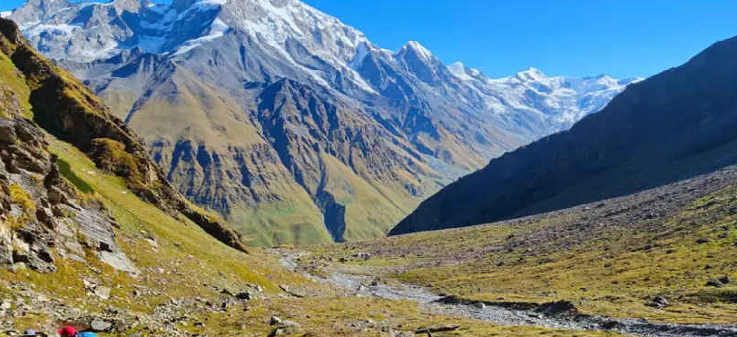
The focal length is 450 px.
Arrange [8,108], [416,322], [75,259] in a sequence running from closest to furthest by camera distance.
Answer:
[75,259] → [416,322] → [8,108]

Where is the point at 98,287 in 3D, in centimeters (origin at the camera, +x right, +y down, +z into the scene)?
(-2321, 1019, 3725)

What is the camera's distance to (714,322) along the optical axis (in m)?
52.7

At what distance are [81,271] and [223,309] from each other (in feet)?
51.9

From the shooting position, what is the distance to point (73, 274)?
37.1 m

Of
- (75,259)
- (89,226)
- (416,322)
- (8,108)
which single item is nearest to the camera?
(75,259)

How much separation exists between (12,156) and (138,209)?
32.8 m

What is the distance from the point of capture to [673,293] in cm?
7297

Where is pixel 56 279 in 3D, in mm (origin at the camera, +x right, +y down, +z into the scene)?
(-25022, 8869, 34572)

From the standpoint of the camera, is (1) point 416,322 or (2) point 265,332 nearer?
(2) point 265,332

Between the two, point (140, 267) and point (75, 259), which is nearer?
point (75, 259)

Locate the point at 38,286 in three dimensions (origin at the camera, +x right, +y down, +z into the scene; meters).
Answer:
(-24.50, 8.75, 31.91)

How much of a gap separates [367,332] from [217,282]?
76.6ft

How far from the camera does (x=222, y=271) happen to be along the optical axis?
6543 centimetres

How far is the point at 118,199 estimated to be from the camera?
235 feet

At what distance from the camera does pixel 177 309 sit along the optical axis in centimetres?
4289

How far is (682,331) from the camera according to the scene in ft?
166

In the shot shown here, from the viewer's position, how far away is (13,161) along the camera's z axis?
43.1m

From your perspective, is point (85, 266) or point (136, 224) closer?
point (85, 266)

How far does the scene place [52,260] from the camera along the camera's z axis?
119 ft

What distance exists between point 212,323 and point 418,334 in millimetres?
20898

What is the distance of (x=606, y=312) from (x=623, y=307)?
5266 mm

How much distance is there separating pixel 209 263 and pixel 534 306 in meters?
53.5
